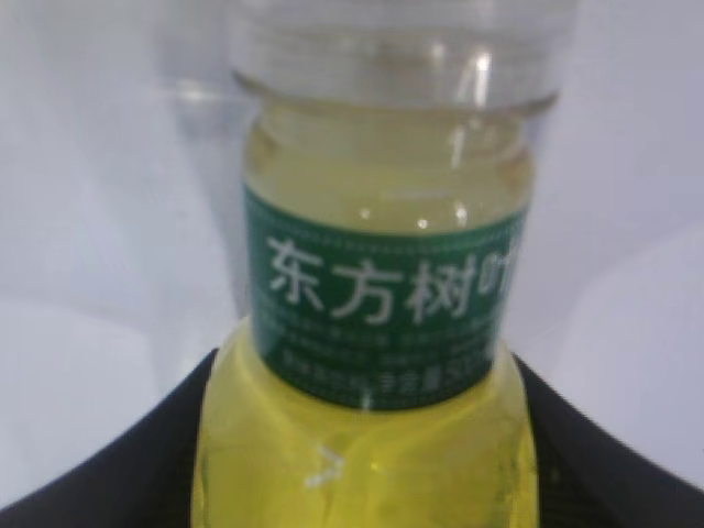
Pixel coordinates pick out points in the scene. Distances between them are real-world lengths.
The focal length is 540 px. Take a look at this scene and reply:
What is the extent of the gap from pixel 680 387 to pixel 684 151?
0.078 meters

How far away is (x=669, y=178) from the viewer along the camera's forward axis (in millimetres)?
121

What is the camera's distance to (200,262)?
0.411 ft

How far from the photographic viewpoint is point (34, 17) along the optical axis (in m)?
0.095

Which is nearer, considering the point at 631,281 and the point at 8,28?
the point at 8,28

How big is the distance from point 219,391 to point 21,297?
0.061m

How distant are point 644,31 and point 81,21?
10.3cm

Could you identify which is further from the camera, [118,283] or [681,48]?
[118,283]

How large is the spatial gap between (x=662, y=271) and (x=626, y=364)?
32mm

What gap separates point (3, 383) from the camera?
14.2 cm

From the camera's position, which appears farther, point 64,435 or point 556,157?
point 64,435

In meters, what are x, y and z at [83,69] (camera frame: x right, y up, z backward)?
(-0.050, 0.032, -0.100)

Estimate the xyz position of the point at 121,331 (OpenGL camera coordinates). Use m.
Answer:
(-0.057, -0.021, -0.135)

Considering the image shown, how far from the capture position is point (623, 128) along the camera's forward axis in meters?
0.113

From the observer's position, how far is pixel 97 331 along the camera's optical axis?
134 millimetres

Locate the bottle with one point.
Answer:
[374,462]

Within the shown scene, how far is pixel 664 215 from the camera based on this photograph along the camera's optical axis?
0.413 feet

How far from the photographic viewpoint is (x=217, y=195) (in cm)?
11.6
